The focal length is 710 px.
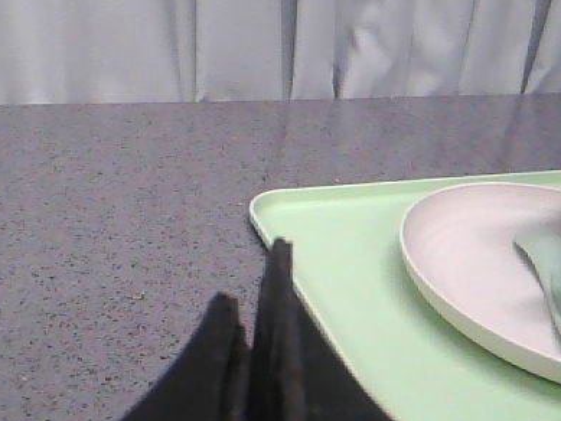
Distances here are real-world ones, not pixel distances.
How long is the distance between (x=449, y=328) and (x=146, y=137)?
13.35 inches

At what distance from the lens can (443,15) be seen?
797 mm

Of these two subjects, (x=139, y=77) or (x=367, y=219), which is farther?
(x=139, y=77)

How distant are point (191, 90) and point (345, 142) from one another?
0.178 meters

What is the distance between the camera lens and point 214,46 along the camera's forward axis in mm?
715

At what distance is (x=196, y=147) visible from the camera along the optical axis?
24.92 inches

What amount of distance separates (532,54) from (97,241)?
24.98 inches

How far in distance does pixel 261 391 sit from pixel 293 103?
0.679 metres

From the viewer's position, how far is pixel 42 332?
38.8cm

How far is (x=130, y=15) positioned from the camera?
67.6 centimetres

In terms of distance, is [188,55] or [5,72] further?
[188,55]

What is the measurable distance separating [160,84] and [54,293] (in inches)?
13.88

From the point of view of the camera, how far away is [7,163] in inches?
22.31

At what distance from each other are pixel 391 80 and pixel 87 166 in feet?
1.275

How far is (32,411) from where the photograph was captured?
337 millimetres

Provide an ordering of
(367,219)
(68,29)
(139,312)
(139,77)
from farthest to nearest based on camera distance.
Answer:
(139,77) → (68,29) → (367,219) → (139,312)

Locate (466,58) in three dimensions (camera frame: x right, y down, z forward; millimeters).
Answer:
(220, -180, 839)

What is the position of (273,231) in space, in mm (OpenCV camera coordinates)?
(-5, 15, 505)

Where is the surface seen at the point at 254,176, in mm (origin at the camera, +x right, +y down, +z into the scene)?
(-22, -28, 590)

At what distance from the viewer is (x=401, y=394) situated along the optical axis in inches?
14.54

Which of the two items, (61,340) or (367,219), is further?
(367,219)

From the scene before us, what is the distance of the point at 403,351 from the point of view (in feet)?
1.312

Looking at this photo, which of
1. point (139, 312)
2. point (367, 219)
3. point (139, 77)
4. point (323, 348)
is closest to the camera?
point (323, 348)
